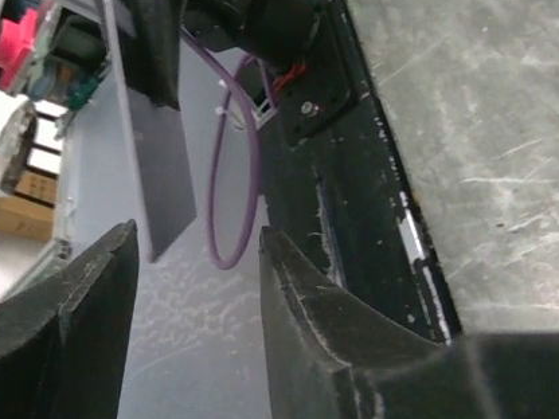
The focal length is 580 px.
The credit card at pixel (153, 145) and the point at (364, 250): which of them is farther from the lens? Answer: It's the point at (364, 250).
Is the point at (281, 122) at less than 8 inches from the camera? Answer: Nope.
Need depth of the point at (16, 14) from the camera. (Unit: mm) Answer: 1359 millimetres from the camera.
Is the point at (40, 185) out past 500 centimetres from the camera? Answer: Nope.
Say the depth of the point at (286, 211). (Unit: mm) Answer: Approximately 456 millimetres.
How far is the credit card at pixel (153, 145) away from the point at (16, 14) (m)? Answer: roughly 1.441 metres
